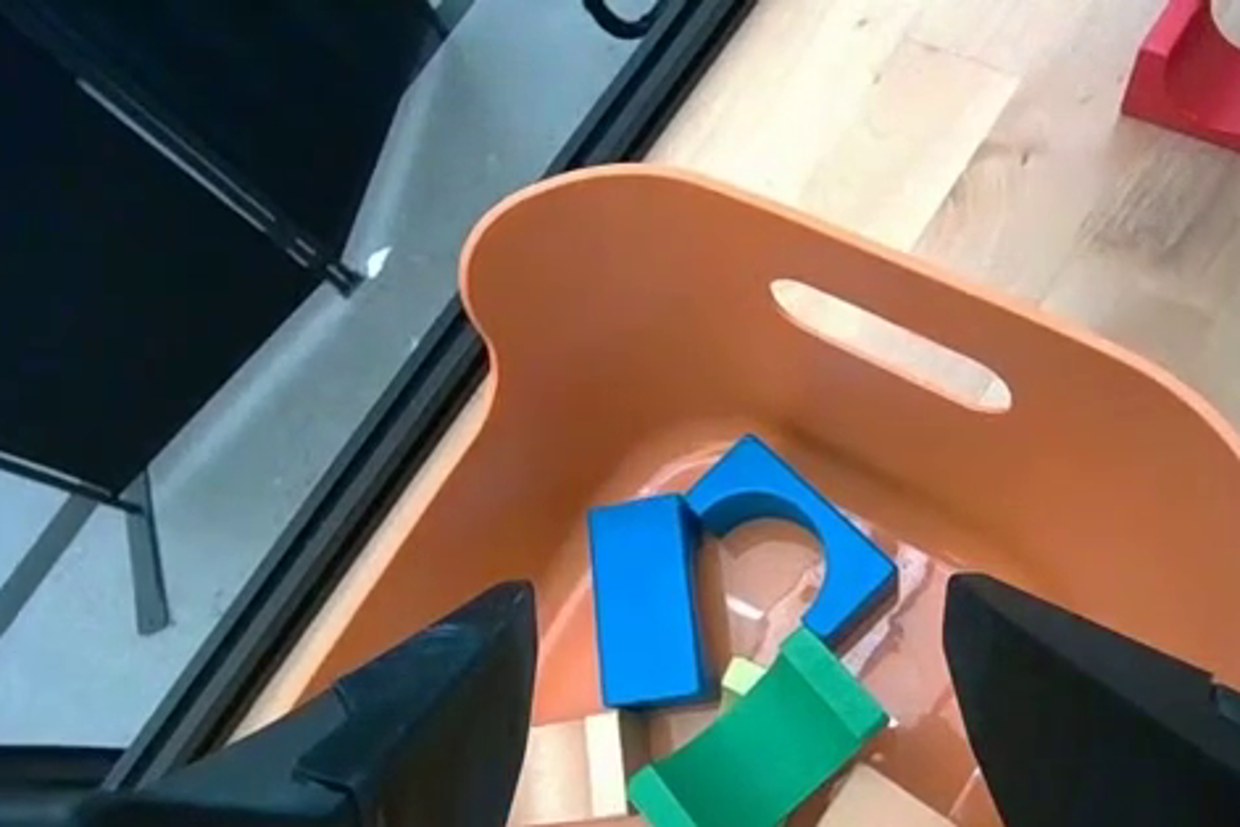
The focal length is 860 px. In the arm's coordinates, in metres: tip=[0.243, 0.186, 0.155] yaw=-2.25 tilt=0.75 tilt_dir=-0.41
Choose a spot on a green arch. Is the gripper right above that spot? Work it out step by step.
Green arch: pixel (756, 765)
Going straight down, the gripper lands at: (812, 720)
Gap right in the image: about -0.015 m
Gap up in the image: about -0.010 m
Image right, in the arm's axes = (cos(yaw), sin(yaw)) = (cos(-2.25), sin(-2.25)) = (-0.628, -0.778)
Image up, in the arm's axes = (-sin(yaw), cos(yaw)) = (0.778, -0.628)
Move = gap right * image right + gap up * image up = -0.015 * (-0.628, -0.778) + (-0.010) * (0.778, -0.628) = (0.002, 0.018) m
Target = tip + move = (0.243, 0.186) + (0.002, 0.018) = (0.245, 0.204) m
Distance to move = sqrt(0.002^2 + 0.018^2) = 0.018 m
Lined up (within 0.02 m)? 0.018 < 0.02, so yes
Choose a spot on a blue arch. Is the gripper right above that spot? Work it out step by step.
Blue arch: pixel (838, 538)
Going straight down, the gripper lands at: (812, 720)
Gap right in the image: about 0.010 m
Gap up in the image: about 0.051 m
Image right, in the arm's axes = (cos(yaw), sin(yaw)) = (cos(-2.25), sin(-2.25)) = (-0.628, -0.778)
Image up, in the arm's axes = (-sin(yaw), cos(yaw)) = (0.778, -0.628)
Move = gap right * image right + gap up * image up = 0.010 * (-0.628, -0.778) + 0.051 * (0.778, -0.628) = (0.033, -0.040) m
Target = tip + move = (0.243, 0.186) + (0.033, -0.040) = (0.276, 0.146) m
Distance to move = sqrt(0.033^2 + (-0.040)^2) = 0.052 m
Lined up (within 0.02 m)? 0.052 >= 0.02, so no
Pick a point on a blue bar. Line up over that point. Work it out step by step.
Blue bar: pixel (643, 601)
Going straight down, the gripper lands at: (812, 720)
Gap right in the image: about -0.048 m
Gap up in the image: about 0.037 m
Image right, in the arm's axes = (cos(yaw), sin(yaw)) = (cos(-2.25), sin(-2.25)) = (-0.628, -0.778)
Image up, in the arm's axes = (-sin(yaw), cos(yaw)) = (0.778, -0.628)
Move = gap right * image right + gap up * image up = -0.048 * (-0.628, -0.778) + 0.037 * (0.778, -0.628) = (0.059, 0.014) m
Target = tip + move = (0.243, 0.186) + (0.059, 0.014) = (0.302, 0.200) m
Distance to move = sqrt(0.059^2 + 0.014^2) = 0.061 m
Lined up before moving (within 0.02 m)? 0.061 >= 0.02, so no
